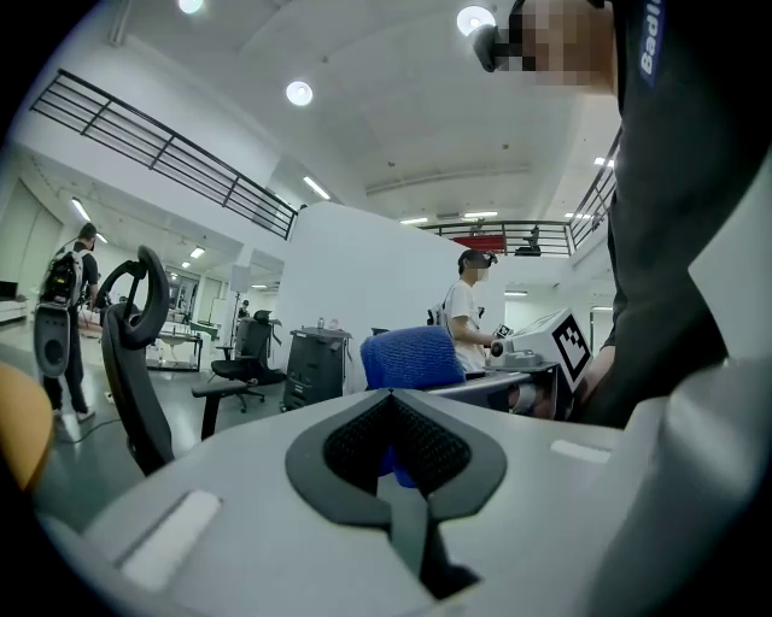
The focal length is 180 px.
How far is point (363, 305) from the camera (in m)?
2.521
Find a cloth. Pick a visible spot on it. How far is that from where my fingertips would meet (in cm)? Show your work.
Where the fingertips would meet: at (401, 386), depth: about 11.0 cm
Cloth: at (413, 359), depth: about 14.5 cm
Forward = object depth - fingertip depth = 14.5 - 11.0 = 3.5 cm
Right of the fingertips: about 1.2 cm
Down from the fingertips: about -0.7 cm
Straight-line distance = sqrt(forward^2 + right^2 + down^2) = sqrt(3.5^2 + 1.2^2 + (-0.7)^2) = 3.8 cm
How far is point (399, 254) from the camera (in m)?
2.441
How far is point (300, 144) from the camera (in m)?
3.516
